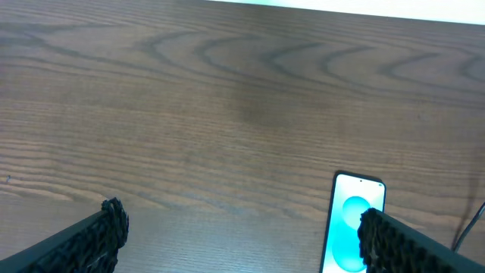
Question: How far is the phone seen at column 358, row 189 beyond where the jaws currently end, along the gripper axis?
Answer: 0.22 metres

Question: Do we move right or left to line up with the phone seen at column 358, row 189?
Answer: Right

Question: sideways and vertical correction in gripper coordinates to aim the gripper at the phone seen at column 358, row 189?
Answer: Right 0.16 metres / down 0.15 metres

